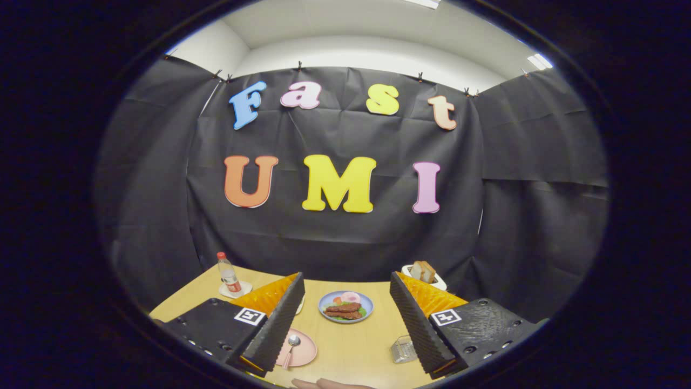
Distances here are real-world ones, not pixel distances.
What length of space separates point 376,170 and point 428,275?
611 millimetres

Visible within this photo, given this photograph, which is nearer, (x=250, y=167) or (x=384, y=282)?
(x=384, y=282)

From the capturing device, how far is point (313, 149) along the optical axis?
842mm

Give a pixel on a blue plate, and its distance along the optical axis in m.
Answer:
[345,306], 0.513 m

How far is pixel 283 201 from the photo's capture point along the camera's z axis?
2.746ft

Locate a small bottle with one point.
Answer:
(229,275)

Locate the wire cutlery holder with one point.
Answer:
(402, 349)

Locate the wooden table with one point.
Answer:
[356,340]

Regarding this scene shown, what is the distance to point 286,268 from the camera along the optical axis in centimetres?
83.9

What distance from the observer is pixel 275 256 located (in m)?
0.834

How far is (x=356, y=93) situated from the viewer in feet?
2.745

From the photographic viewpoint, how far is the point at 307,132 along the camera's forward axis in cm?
83.4

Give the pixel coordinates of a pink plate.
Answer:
[301,350]

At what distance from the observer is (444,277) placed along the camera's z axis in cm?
86.3

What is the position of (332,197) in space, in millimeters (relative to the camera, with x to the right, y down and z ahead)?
(-87, -7, 858)

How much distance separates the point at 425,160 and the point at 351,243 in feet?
2.108

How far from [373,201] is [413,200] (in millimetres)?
213

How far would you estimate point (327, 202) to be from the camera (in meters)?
0.860

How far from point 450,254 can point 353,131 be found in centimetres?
97.7

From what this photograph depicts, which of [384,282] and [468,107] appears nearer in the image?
[384,282]

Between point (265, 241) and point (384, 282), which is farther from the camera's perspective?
point (265, 241)

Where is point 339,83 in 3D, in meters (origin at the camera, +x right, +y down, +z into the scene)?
(-0.065, -0.802, 0.830)
